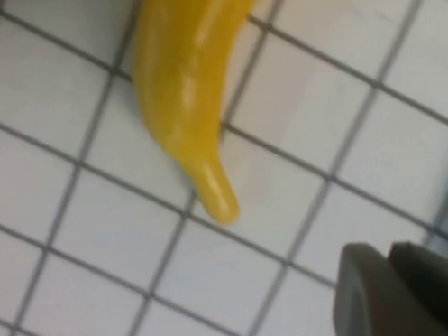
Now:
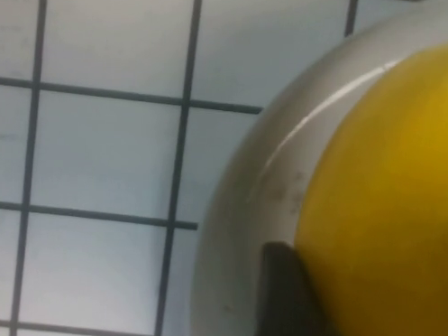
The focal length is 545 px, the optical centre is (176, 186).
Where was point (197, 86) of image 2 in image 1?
out of view
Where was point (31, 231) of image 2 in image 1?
[373, 113]
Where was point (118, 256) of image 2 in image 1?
[430, 155]
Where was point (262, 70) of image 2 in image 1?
out of view
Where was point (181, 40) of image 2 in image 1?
out of view
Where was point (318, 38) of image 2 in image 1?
out of view
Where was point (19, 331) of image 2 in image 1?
[330, 186]
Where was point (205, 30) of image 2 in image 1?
out of view
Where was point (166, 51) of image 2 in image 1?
out of view
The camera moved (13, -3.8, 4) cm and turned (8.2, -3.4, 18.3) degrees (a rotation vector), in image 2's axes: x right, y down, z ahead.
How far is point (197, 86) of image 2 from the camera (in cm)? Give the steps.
In image 1: out of view, so can't triangulate
Depth ≈ 17.3 cm
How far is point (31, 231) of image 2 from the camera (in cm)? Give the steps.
In image 1: (373, 113)
Lens distortion: small
Without the rotation = (373, 113) rotated by (-8.2, 3.4, -18.3) degrees = (385, 126)
Disparity in x = 385 − 31 = 354 px
Pixels from centre = 385 − 176 = 209 px
Depth = (focal length × move right − pixels from centre × move ahead) ÷ disparity = (545 × 13 − 209 × 4) ÷ 354 = (7085 − 836) ÷ 354 = 6249 ÷ 354 = 17.7 cm
